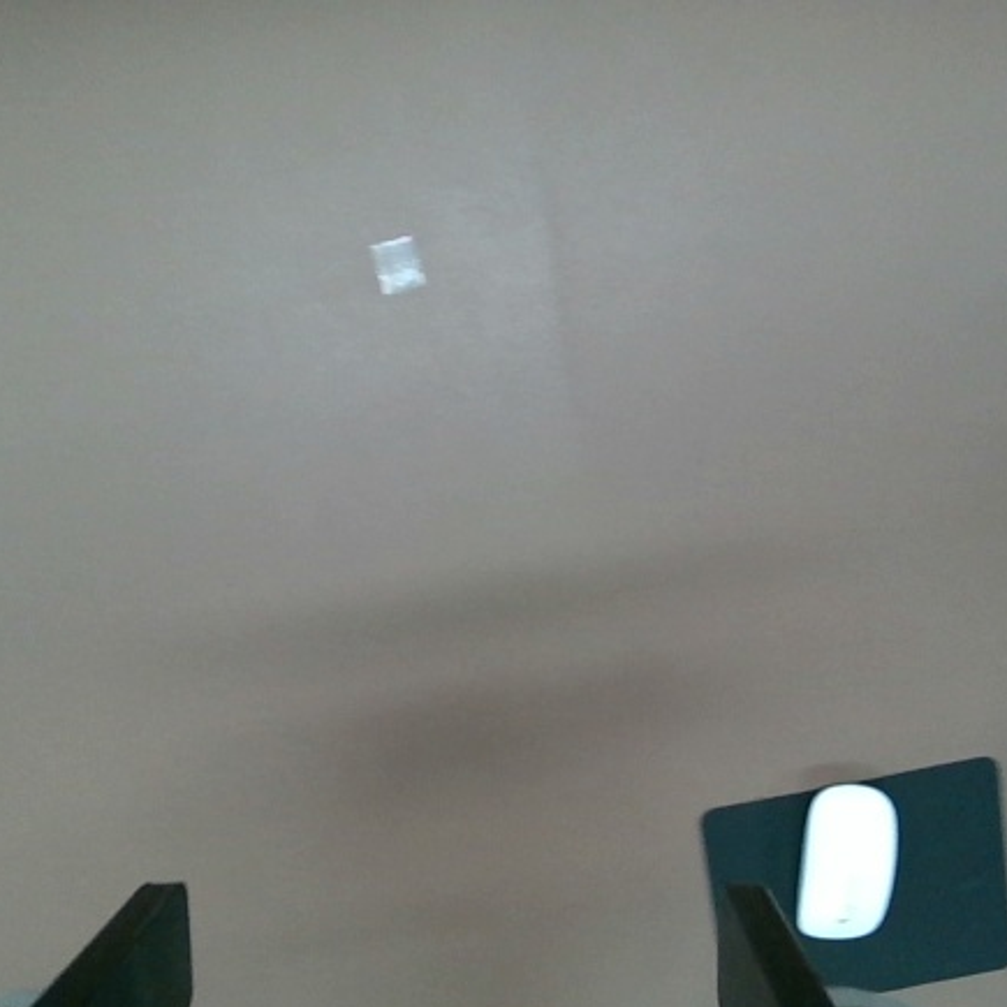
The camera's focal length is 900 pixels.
- A puck slides from the mouse horizontally toward the left border of the image. Will it go over the image's central vertical line?
= yes
- I want a half-size crop that includes the mouse. Which half do I discard, left or right?
= left
